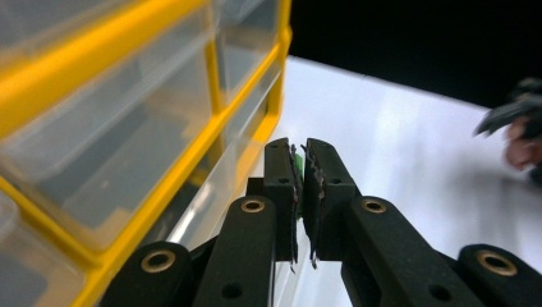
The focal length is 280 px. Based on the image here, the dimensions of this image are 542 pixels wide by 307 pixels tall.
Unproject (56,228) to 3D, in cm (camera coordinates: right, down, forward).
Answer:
(-8.2, 2.8, 10.5)

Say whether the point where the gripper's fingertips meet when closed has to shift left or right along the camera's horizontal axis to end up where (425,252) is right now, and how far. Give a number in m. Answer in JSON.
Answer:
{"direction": "right", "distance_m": 0.022}

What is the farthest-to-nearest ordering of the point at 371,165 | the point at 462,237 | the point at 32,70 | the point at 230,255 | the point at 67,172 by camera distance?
the point at 371,165 → the point at 462,237 → the point at 67,172 → the point at 32,70 → the point at 230,255

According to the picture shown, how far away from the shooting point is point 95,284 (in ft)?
0.424

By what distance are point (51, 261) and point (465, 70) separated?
611mm

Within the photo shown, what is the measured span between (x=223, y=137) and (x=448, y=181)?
0.284 metres

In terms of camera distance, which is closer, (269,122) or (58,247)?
(58,247)

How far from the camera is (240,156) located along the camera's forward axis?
23.0cm

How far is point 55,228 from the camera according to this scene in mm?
104

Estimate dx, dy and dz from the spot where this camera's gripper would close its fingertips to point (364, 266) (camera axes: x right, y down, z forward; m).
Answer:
(0.013, 0.020, -0.047)

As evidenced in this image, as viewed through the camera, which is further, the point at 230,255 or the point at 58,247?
the point at 58,247

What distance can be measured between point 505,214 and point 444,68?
293 mm

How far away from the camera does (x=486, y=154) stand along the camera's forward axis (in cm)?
37.1

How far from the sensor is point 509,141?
29.4 centimetres

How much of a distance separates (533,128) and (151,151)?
0.330 meters

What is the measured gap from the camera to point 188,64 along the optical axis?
0.153 meters

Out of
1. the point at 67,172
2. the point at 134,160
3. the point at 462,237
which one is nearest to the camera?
the point at 67,172

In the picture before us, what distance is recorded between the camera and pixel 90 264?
12.8cm

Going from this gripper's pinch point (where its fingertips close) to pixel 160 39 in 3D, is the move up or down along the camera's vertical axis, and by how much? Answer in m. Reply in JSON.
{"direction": "up", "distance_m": 0.058}

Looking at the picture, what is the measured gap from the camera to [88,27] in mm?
92

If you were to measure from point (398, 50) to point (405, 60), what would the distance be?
0.024 metres

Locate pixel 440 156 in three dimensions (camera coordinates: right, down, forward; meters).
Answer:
(0.222, 0.004, 0.362)

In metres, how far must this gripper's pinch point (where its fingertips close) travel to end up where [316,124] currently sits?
0.278

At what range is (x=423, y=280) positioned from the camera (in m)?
0.049

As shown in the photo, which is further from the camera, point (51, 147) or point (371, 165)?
point (371, 165)

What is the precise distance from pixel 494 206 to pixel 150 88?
0.379m

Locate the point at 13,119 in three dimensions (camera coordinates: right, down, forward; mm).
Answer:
(-71, -9, 76)
